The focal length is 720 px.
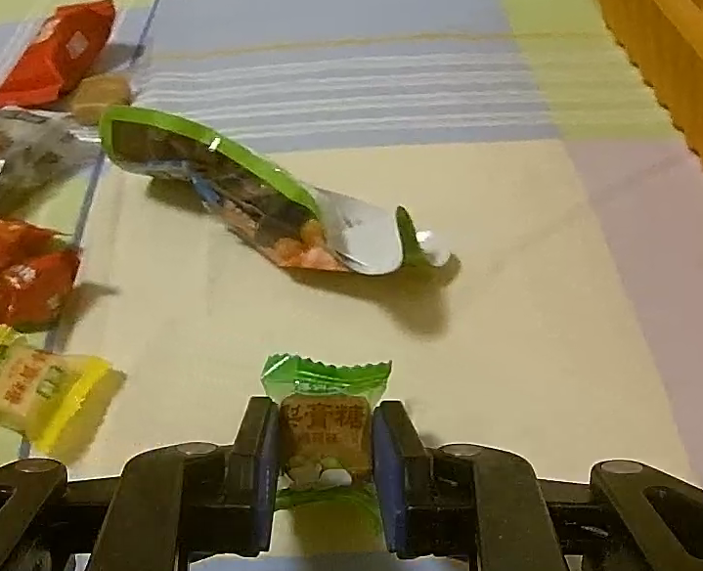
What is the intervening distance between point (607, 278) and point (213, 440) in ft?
0.39

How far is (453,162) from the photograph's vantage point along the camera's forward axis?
0.806 feet

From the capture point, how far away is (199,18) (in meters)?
0.33

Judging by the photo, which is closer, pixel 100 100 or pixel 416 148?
pixel 416 148

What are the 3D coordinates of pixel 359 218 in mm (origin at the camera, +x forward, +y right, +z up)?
(192, 2, 18)

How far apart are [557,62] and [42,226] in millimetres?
209

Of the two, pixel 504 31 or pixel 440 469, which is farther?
pixel 504 31

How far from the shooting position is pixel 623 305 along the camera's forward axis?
199mm

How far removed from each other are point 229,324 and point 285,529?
0.214ft

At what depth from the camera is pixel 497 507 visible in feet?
0.26

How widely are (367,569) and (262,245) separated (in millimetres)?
98

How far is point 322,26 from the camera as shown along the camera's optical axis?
0.32 m

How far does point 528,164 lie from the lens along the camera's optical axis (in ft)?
0.80

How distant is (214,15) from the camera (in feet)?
1.09

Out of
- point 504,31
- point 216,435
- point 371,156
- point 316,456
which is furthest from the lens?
point 504,31

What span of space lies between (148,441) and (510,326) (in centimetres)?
10.1

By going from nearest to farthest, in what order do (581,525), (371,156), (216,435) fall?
(581,525) → (216,435) → (371,156)

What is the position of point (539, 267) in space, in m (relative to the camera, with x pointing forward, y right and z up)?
(0.211, 0.055, 0.005)

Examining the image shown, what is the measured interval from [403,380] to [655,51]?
0.504 ft

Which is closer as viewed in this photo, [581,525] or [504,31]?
[581,525]

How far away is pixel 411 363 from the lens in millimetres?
192

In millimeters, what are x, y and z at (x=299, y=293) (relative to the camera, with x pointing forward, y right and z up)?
(211, -15, -2)

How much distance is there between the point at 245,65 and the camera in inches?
11.74
